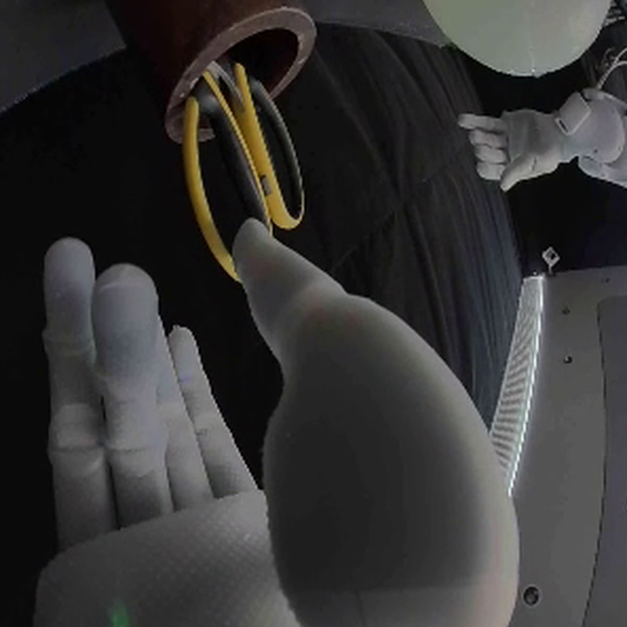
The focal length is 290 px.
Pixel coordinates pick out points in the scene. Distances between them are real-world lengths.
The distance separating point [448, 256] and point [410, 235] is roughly 35cm.
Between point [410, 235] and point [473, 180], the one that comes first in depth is point [410, 235].
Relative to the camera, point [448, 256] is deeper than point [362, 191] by 41cm.
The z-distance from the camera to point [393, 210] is 94cm.
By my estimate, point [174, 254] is 44cm from the camera.
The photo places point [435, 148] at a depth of 126cm.
